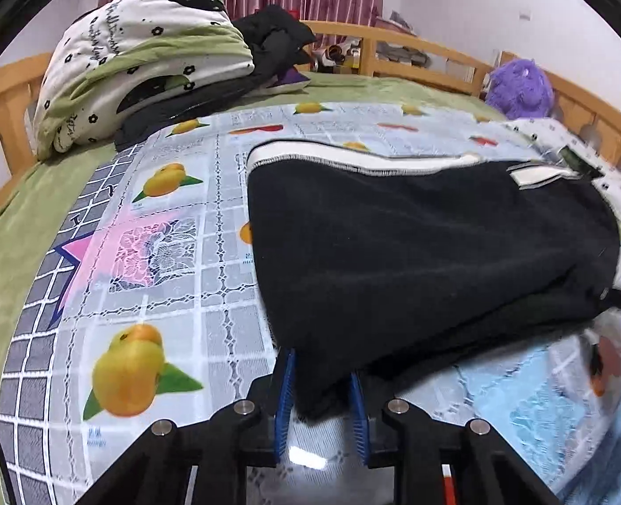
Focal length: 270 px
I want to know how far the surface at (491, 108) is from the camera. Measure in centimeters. 100 cm.
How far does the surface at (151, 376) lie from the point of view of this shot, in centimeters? 12 cm.
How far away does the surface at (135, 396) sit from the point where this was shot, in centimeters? 11 cm.
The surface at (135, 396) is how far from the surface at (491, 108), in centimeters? 156 cm.
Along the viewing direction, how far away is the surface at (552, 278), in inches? 5 in.
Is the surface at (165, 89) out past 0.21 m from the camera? Yes.
